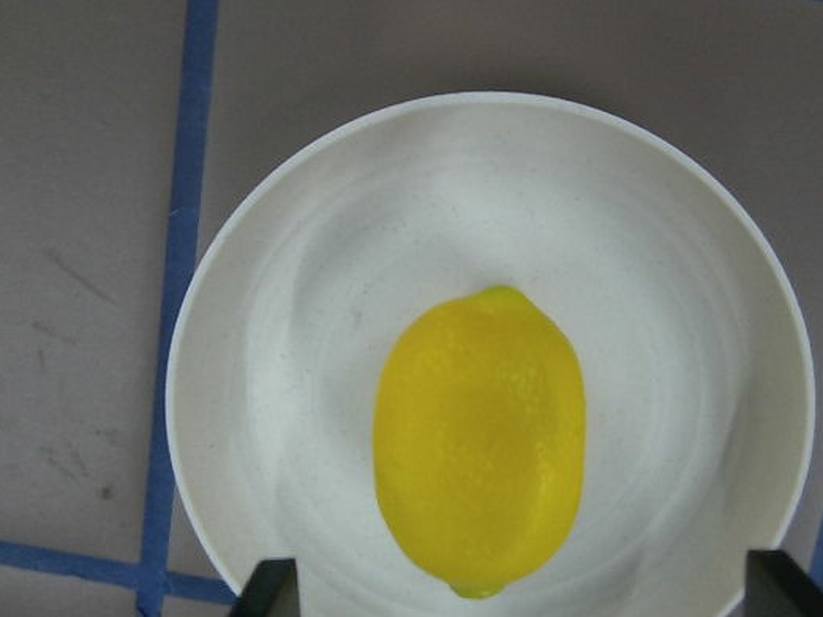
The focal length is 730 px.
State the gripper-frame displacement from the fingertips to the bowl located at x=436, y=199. left: 2.1 cm; up: 8.4 cm; forward: 8.2 cm
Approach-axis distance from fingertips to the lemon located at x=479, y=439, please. 3.3 cm
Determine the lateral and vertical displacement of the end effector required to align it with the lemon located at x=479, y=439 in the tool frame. left: 0.8 cm; up: 2.0 cm
